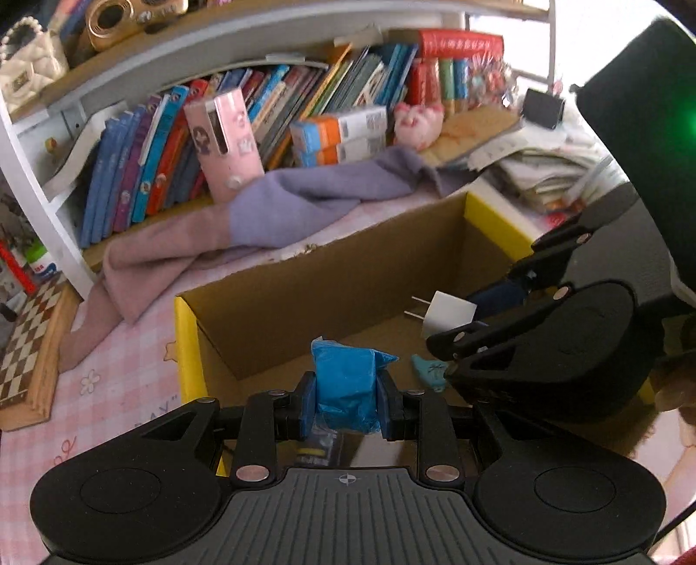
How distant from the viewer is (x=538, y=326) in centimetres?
10.1

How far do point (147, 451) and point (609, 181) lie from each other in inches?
21.32

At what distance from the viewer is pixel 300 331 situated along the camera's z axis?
27.6 cm

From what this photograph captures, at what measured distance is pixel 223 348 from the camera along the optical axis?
0.821 ft

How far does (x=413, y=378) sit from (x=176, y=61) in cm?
68.2

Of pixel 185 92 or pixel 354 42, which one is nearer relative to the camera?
pixel 185 92

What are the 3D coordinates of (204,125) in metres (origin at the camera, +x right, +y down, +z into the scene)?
(-0.188, -0.226, 0.346)

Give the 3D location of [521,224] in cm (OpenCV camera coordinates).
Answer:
(22.9, -10.1, 38.3)

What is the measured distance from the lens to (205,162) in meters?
0.393

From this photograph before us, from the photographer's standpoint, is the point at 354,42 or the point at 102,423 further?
the point at 354,42

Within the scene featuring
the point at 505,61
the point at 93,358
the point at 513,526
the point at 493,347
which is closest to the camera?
the point at 513,526

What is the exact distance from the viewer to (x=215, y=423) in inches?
3.42

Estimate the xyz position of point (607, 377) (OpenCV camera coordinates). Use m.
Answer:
(0.067, 0.020, 0.063)

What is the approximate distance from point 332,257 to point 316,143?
29.3 centimetres

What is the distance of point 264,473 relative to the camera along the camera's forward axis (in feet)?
0.198

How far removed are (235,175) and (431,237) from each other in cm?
29.6

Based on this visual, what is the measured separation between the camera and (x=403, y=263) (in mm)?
267

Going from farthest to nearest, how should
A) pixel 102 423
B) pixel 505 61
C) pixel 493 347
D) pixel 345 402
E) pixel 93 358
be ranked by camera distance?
pixel 505 61
pixel 93 358
pixel 102 423
pixel 345 402
pixel 493 347

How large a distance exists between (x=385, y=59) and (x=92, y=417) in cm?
69.4

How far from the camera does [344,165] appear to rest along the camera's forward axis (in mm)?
468

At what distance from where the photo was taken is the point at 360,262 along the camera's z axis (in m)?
0.248

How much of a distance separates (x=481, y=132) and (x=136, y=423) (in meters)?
0.617

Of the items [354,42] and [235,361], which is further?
[354,42]
